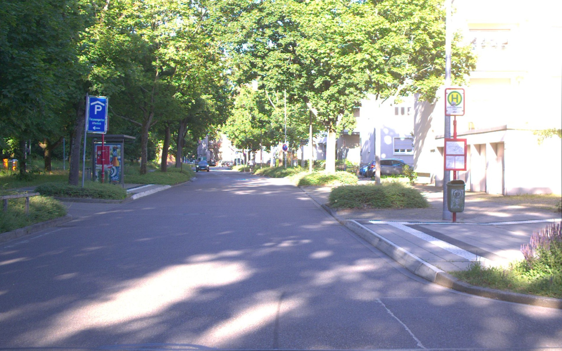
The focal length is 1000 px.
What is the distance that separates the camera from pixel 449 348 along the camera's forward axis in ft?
26.8

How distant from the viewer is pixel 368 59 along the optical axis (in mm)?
29310

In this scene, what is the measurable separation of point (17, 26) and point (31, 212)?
5.29 m

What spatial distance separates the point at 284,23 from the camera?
165 feet

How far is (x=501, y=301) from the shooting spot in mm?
10810

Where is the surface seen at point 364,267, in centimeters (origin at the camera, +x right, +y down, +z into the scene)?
(120, 133, 1404)

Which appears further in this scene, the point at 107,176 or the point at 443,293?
the point at 107,176

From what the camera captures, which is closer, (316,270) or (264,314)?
(264,314)

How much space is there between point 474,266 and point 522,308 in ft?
8.82

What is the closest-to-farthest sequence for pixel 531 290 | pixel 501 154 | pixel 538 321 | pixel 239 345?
1. pixel 239 345
2. pixel 538 321
3. pixel 531 290
4. pixel 501 154

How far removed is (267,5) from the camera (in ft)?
172

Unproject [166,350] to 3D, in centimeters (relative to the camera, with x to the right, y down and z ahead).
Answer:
(-89, 141, 794)

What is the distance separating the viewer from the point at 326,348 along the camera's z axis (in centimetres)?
818

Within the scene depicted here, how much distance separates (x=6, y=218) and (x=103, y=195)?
14.8 m

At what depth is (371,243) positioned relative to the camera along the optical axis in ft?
59.6

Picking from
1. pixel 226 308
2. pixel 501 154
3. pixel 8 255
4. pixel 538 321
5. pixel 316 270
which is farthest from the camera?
pixel 501 154

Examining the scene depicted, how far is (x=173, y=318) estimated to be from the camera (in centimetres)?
950

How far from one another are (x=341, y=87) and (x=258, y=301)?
41.9 meters

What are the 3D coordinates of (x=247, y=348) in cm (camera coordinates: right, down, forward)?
(-26, 142, 811)

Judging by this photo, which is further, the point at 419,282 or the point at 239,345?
the point at 419,282

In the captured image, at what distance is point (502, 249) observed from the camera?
15.4 metres

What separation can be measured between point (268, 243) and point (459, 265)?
5392mm

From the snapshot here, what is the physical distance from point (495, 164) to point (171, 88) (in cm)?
2643
